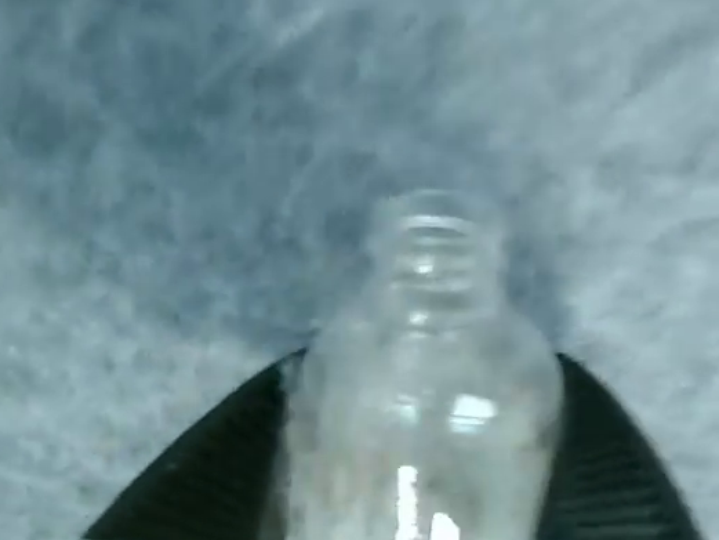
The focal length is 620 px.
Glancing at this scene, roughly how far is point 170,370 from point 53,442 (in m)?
0.04

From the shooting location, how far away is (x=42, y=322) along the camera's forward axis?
0.422 ft

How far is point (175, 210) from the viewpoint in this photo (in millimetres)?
114

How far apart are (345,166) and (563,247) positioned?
42 mm

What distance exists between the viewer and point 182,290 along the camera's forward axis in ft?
0.40

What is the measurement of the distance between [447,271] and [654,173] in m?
0.04

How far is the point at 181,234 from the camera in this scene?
116mm

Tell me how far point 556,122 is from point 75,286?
0.09 m

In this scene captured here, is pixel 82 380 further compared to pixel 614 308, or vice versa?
pixel 82 380

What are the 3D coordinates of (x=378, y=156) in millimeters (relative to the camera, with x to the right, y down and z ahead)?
(3, -19, 106)

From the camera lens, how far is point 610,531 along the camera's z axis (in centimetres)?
8.0

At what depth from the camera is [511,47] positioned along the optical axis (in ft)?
0.31

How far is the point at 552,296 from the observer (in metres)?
0.11

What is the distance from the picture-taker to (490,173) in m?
0.10

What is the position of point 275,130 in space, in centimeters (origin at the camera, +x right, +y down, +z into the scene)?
(-1.4, -2.4, 10.5)

